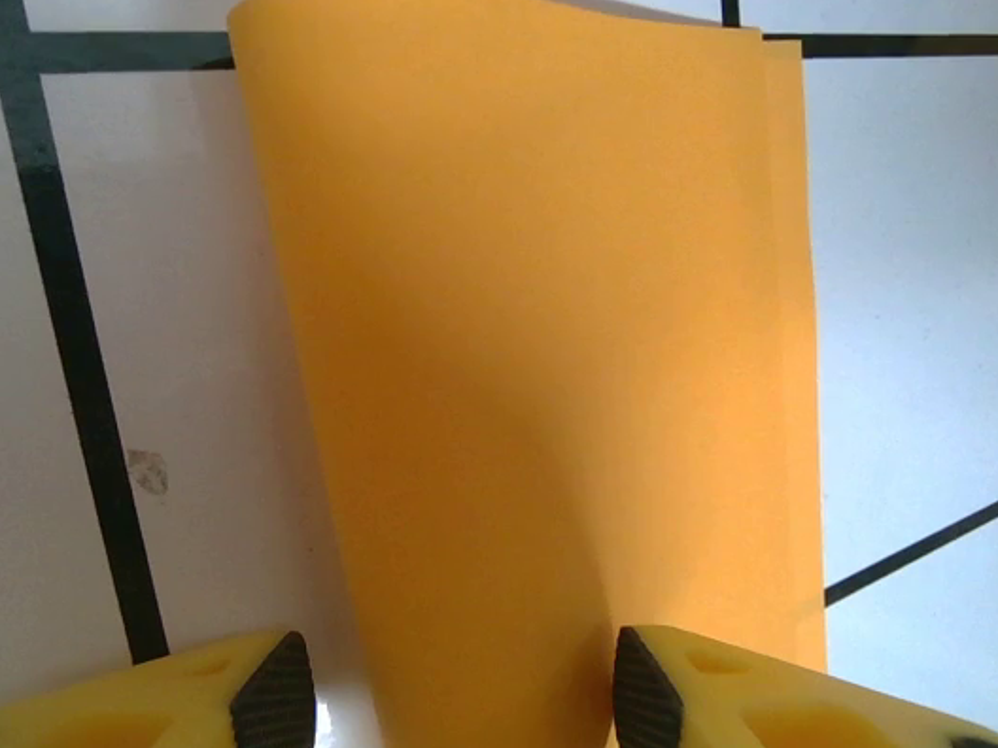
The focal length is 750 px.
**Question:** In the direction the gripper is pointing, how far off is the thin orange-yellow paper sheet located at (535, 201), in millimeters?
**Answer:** 30 mm along the approach axis.

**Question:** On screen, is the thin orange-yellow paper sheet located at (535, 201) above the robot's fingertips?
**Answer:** Yes.

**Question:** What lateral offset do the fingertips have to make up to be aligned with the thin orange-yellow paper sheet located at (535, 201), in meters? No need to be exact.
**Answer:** 0.01 m right, approximately.

